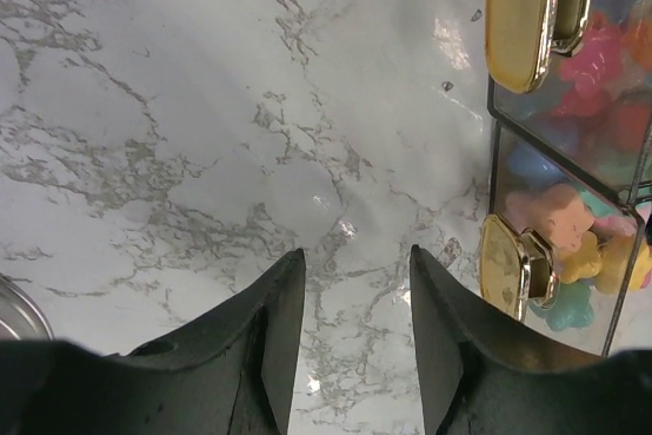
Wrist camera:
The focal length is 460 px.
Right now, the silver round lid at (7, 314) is 0.110m from the gripper tips.
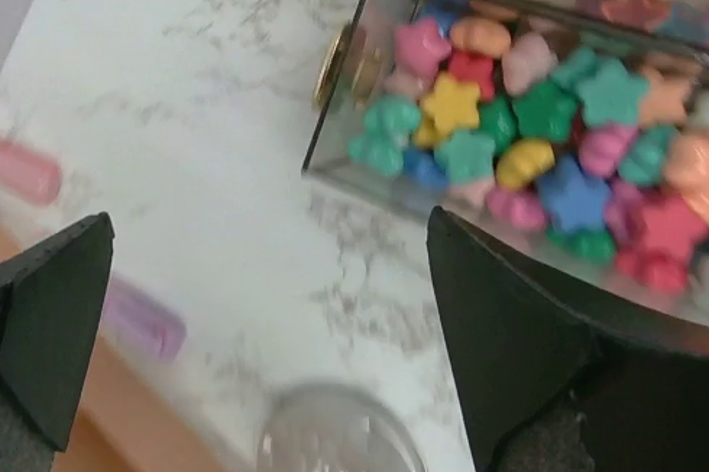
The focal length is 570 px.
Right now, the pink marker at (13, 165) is 0.262m from the gripper tips.
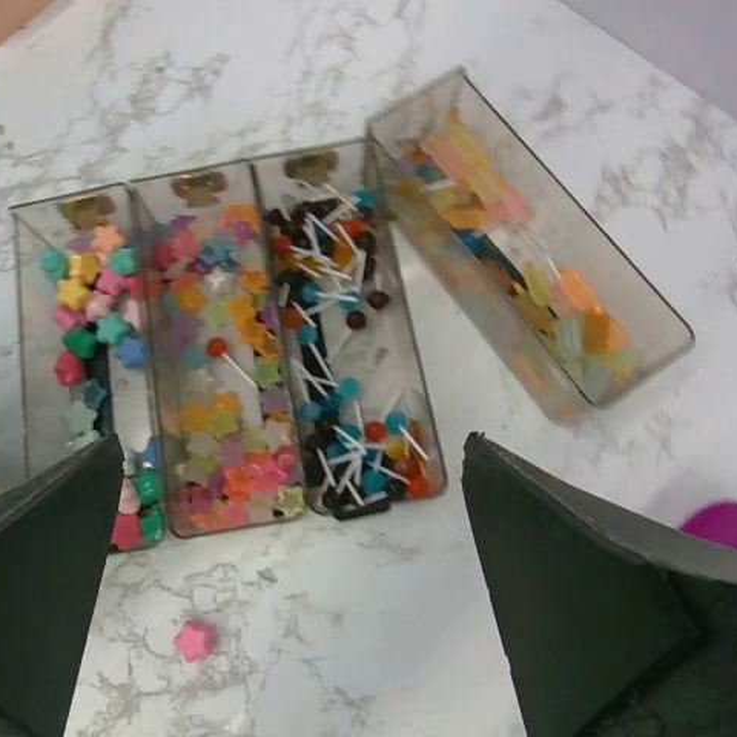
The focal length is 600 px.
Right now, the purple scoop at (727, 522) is 0.296m from the gripper tips.
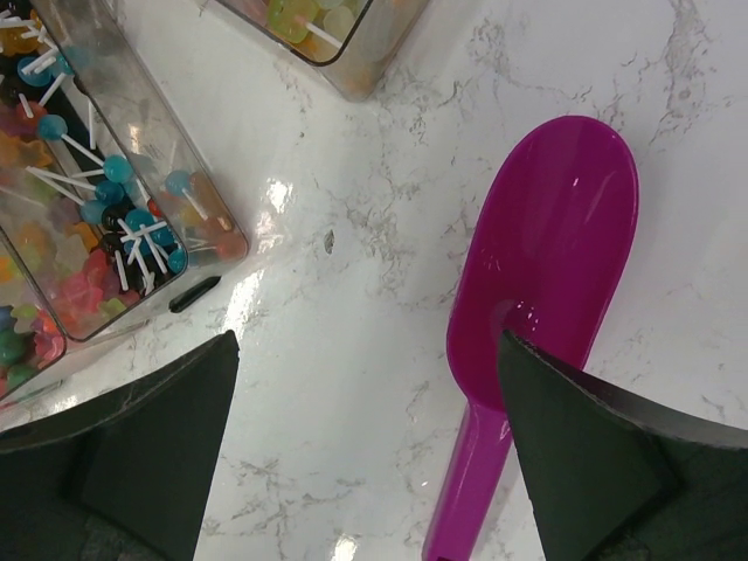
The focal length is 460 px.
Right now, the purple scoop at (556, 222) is 0.091m from the gripper tips.
